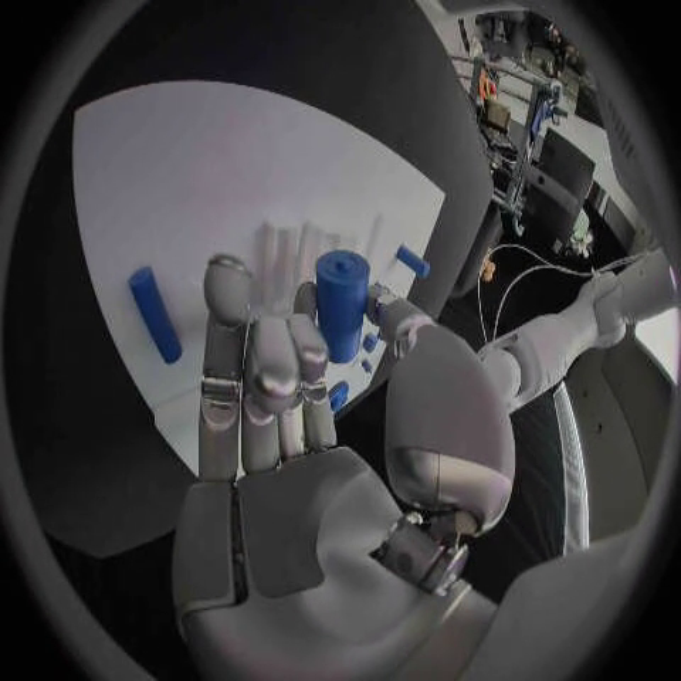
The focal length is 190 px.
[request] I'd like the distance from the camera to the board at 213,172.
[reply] I'd estimate 7.4 centimetres.
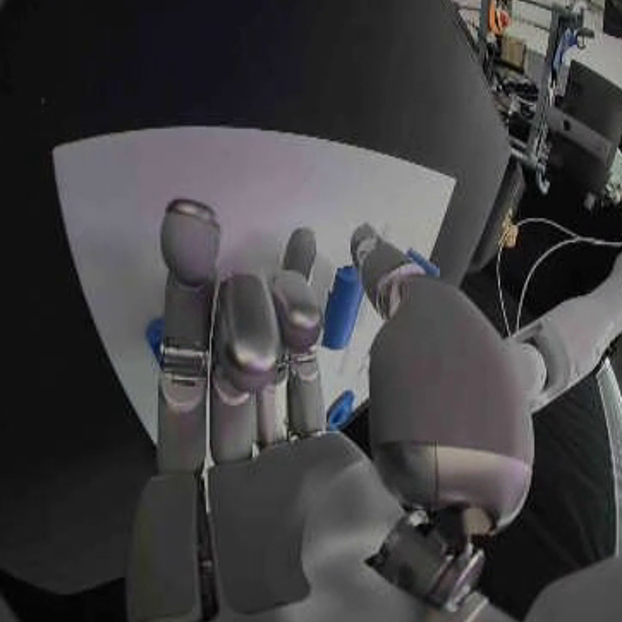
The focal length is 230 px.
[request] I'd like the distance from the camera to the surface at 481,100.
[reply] I'd estimate 21.5 centimetres.
